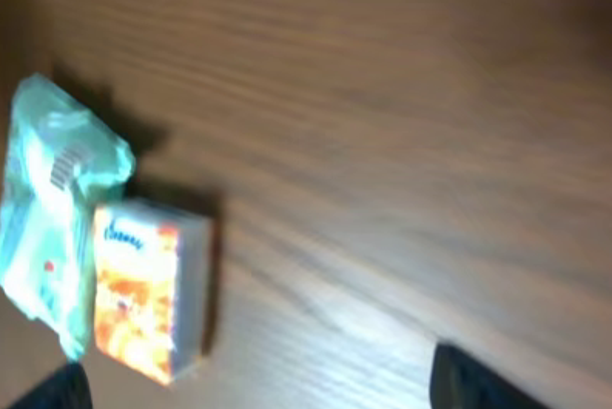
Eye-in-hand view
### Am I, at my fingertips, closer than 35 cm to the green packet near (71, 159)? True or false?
true

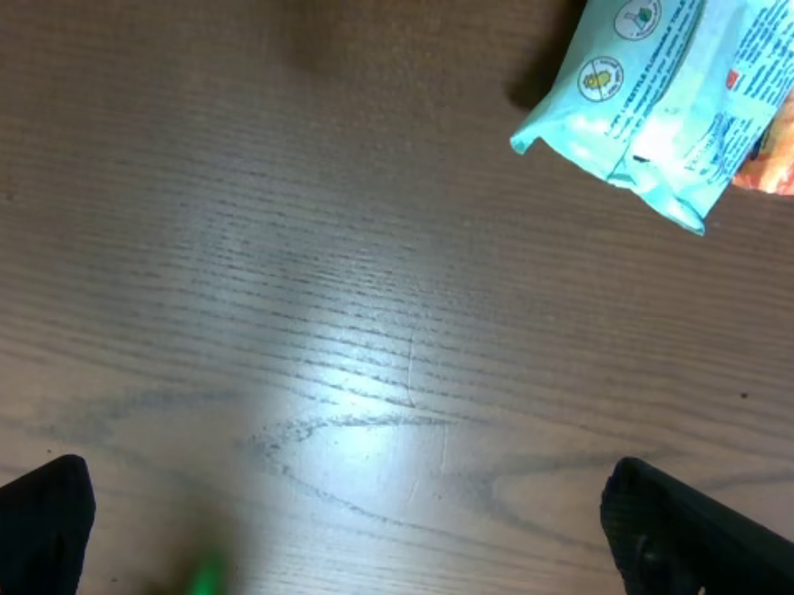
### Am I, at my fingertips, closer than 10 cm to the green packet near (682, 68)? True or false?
false

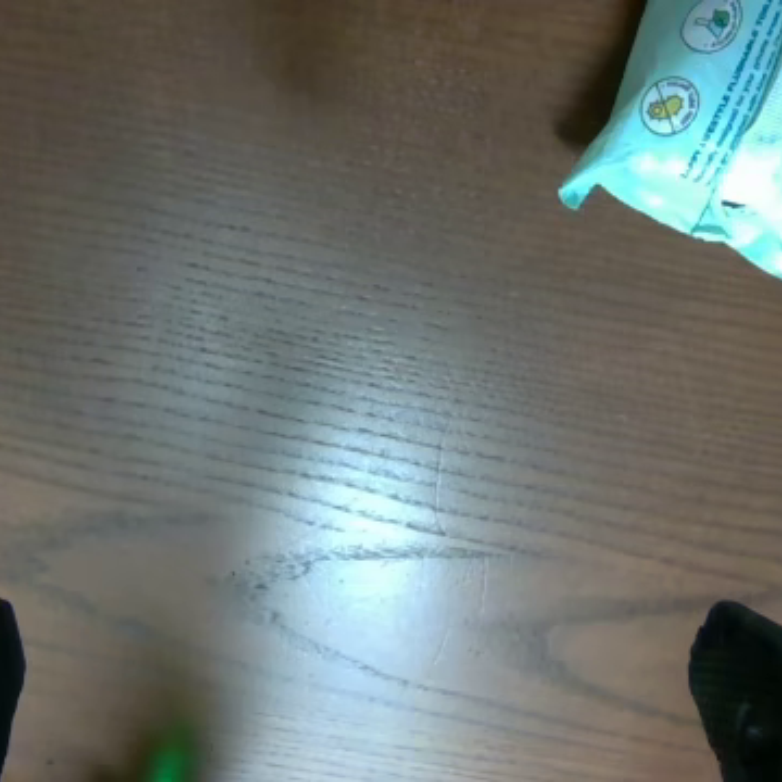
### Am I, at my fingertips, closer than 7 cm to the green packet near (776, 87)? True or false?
false

